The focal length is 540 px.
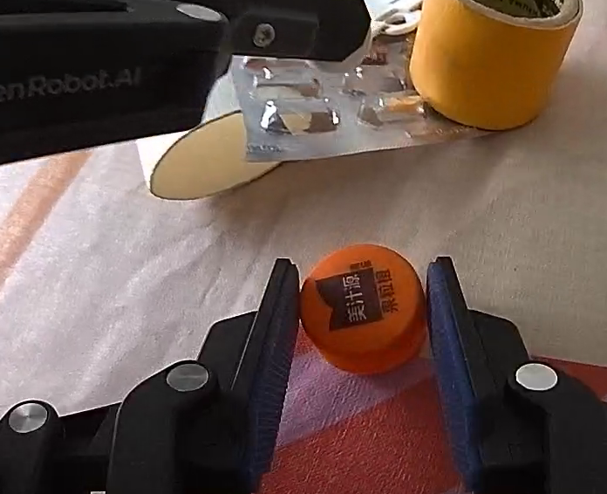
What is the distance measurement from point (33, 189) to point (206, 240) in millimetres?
89

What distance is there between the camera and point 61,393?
0.14 meters

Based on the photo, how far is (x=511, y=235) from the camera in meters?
0.13

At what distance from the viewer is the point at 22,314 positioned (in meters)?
0.16

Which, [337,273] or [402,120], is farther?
[402,120]

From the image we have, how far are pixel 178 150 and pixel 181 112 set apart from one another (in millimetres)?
53

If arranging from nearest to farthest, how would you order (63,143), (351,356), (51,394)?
(63,143), (351,356), (51,394)

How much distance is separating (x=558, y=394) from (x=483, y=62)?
0.09 metres

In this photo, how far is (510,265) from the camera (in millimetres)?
124

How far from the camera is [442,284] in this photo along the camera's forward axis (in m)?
0.10

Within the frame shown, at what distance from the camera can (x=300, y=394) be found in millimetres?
122

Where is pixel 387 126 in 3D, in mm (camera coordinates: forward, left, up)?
(141, -23, 32)

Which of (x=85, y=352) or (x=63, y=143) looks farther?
(x=85, y=352)

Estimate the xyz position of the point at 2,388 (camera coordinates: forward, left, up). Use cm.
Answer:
(14.5, 9.4, -4.7)

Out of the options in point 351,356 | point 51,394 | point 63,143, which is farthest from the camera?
point 51,394

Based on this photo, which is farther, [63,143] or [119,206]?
[119,206]

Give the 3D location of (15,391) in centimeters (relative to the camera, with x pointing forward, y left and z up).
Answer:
(14.3, 8.8, -4.7)

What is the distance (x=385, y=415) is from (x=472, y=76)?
87mm

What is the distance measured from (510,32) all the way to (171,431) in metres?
0.11

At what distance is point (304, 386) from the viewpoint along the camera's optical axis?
0.403ft

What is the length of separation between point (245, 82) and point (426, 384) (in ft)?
0.29

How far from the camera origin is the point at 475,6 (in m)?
0.12

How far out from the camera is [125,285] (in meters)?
0.15
